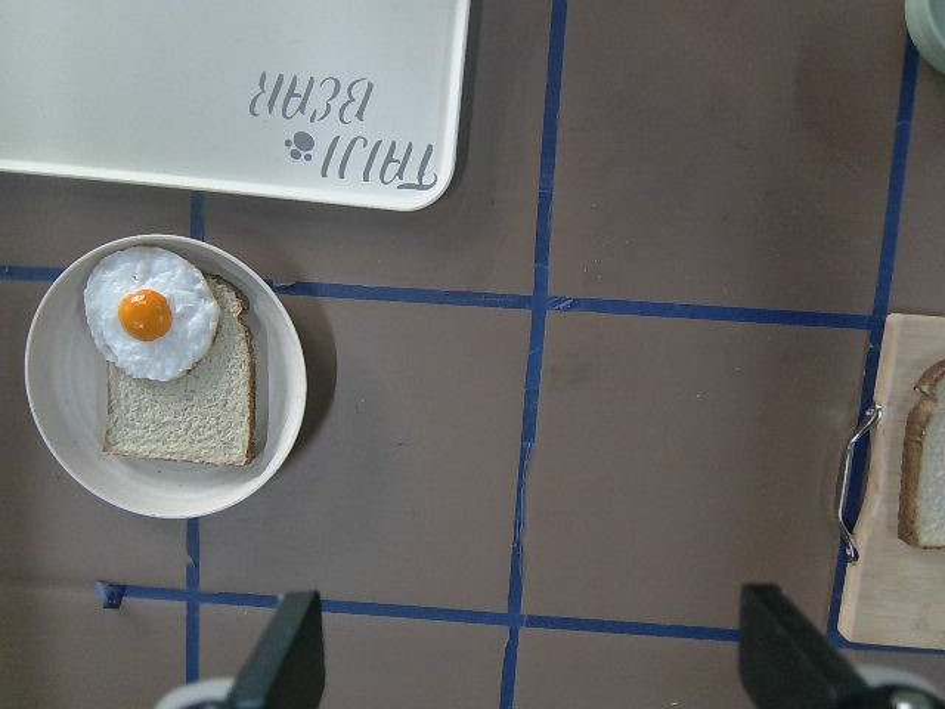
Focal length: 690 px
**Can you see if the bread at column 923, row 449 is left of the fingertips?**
no

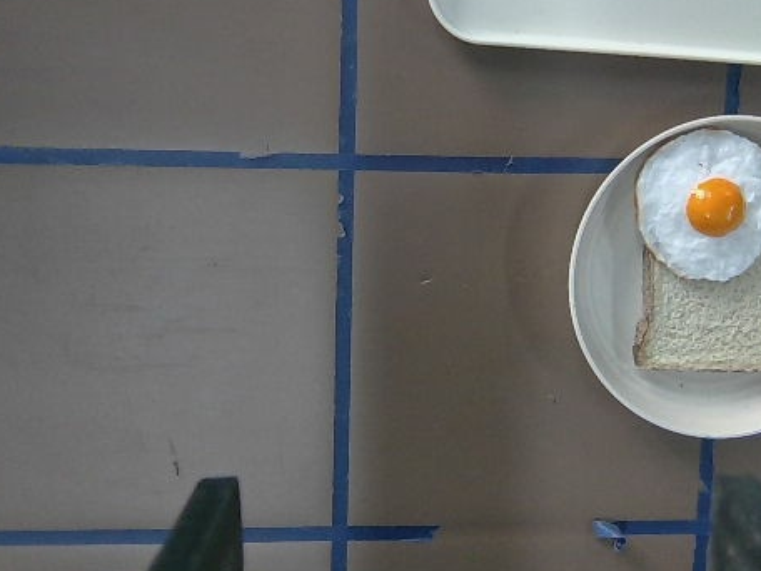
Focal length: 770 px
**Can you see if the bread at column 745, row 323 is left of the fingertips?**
no

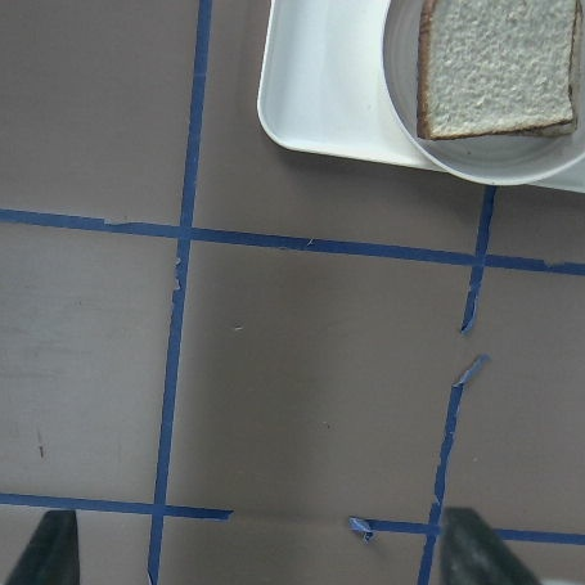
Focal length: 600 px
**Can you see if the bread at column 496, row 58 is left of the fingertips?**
no

